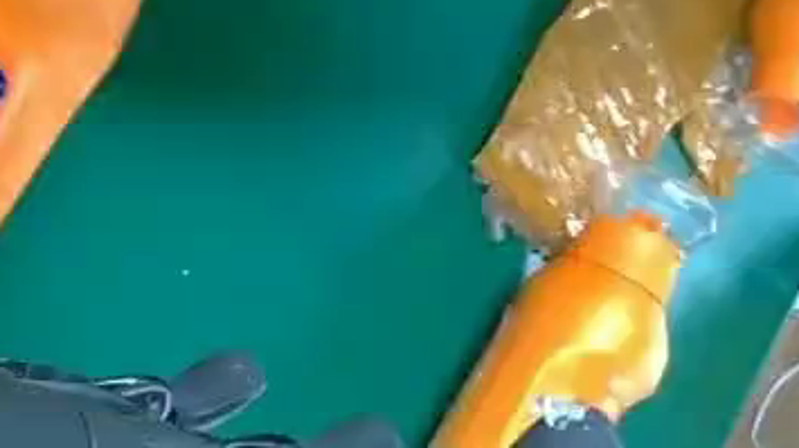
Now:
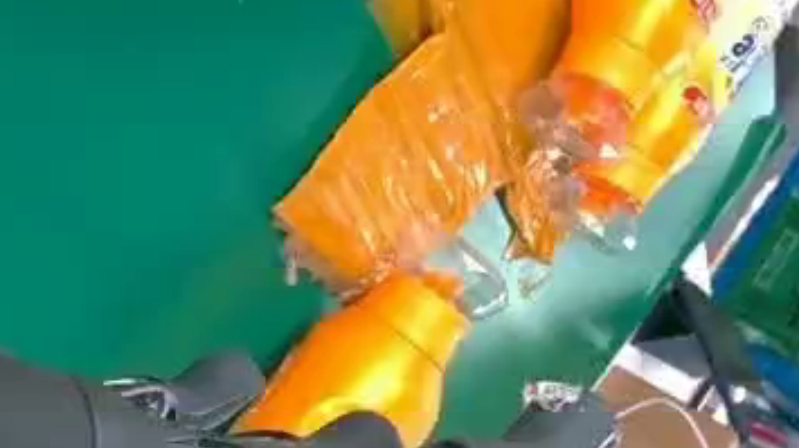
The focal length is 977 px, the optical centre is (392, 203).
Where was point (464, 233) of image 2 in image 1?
[653, 170]
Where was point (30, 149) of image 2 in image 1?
[252, 119]
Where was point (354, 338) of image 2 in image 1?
[572, 285]
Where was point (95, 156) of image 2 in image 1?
[309, 122]
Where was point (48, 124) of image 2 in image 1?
[265, 92]
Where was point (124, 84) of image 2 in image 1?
[328, 44]
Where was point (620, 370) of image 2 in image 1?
out of view
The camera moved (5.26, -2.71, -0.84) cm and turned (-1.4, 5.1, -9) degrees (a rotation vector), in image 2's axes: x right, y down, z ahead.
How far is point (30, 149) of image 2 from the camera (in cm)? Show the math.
Match in image 1: (252, 119)
Lens distortion: small
With the camera's turn undone = (252, 119) rotated by (1.4, -5.1, 9) degrees = (179, 65)
Shift in x = 179 - 30 = 149 px
Pixels from centre = 179 - 392 = -213 px
Depth = (focal length · move right - pixels from centre · move ahead) / shift = (977 · 5.26 - (-213) · (-0.84)) / 149 = (5139.02 - 178.92) / 149 = 4960.1 / 149 = 33.3 cm
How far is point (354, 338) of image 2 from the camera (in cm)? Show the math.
Match in image 1: (572, 285)
Lens distortion: small
With the camera's turn undone = (572, 285) rotated by (1.4, -5.1, 9) degrees = (470, 280)
Shift in x = 470 - 354 = 116 px
Pixels from centre = 470 - 392 = 78 px
Depth = (focal length · move right - pixels from centre · move ahead) / shift = (977 · 5.26 - 78 · (-0.84)) / 116 = (5139.02 - (-65.52)) / 116 = 5204.54 / 116 = 44.9 cm
